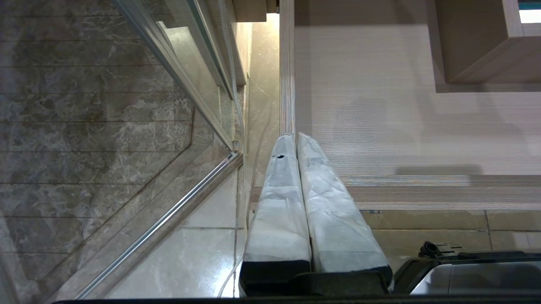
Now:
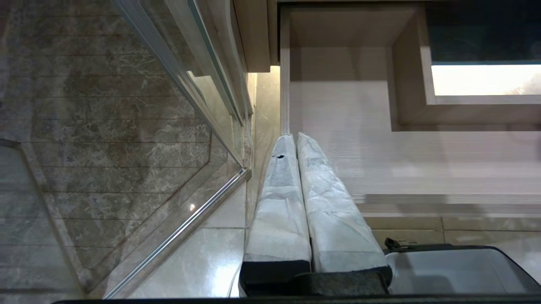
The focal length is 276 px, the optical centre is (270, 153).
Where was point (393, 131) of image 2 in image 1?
[440, 92]
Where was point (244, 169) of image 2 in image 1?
[234, 152]
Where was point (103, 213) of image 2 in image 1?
[56, 210]
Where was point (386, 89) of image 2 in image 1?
[426, 36]
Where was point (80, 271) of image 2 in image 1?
[24, 284]
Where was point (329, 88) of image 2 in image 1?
[348, 36]
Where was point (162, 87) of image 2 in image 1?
[135, 54]
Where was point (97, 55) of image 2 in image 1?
[56, 16]
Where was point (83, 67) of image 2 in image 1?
[37, 31]
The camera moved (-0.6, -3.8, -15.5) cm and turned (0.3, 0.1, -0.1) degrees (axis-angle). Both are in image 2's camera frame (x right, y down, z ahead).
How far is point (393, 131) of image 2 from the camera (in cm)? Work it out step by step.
In image 1: (440, 92)
Lens distortion: small
Corrected for the turn = (440, 92) rotated by (-0.3, -0.1, 0.1) degrees = (439, 94)
Disparity in x = 439 - 393 = 46 px
Pixels from centre = 439 - 270 = 169 px
Depth = (focal length * move right - pixels from centre * move ahead) / disparity = (276 * (-0.6) - 169 * (-15.5)) / 46 = (-165.6 - (-2619.5)) / 46 = 2453.9 / 46 = 53.3 cm
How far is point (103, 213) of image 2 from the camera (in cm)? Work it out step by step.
In image 1: (56, 210)
Lens distortion: small
Corrected for the turn = (56, 210) rotated by (-0.3, -0.1, 0.1) degrees = (55, 211)
Disparity in x = 55 - 103 = -48 px
Pixels from centre = 55 - 270 = -215 px
Depth = (focal length * move right - pixels from centre * move ahead) / disparity = (276 * (-0.6) - (-215) * (-15.5)) / (-48) = (-165.6 - 3332.5) / (-48) = -3498.1 / (-48) = 72.9 cm
